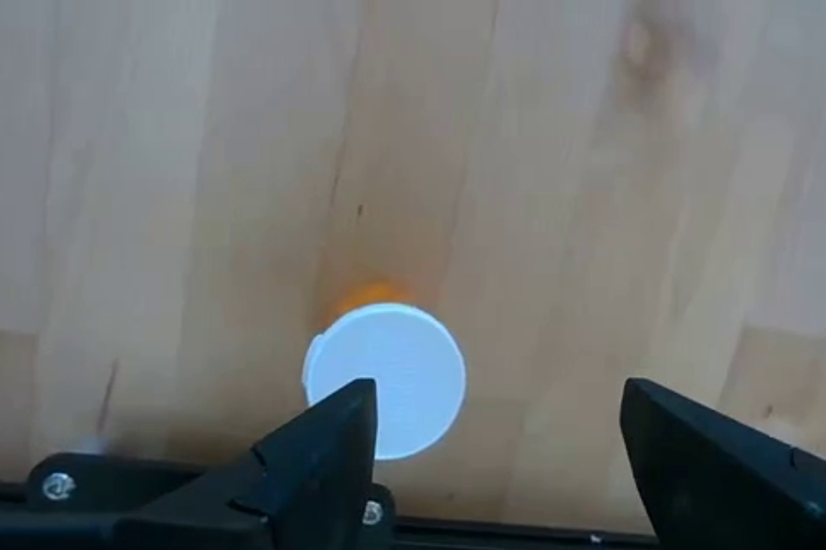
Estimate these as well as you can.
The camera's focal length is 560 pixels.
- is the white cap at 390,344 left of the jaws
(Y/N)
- Y
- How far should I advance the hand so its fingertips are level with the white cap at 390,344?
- 4 centimetres
